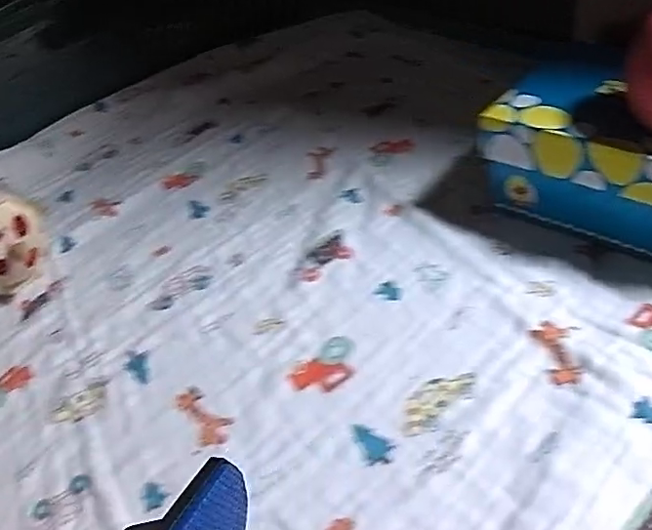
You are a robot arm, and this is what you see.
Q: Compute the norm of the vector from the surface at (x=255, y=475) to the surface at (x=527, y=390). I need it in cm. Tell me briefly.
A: Estimated: 15.6 centimetres.
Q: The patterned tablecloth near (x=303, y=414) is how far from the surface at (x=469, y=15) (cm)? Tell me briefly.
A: Straight line: 58.3 centimetres.
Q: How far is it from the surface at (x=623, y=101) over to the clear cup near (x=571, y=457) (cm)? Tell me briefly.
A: I can't tell, because I don't see any clear cup.
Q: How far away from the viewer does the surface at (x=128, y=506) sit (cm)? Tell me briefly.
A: 30.9 centimetres from the camera.
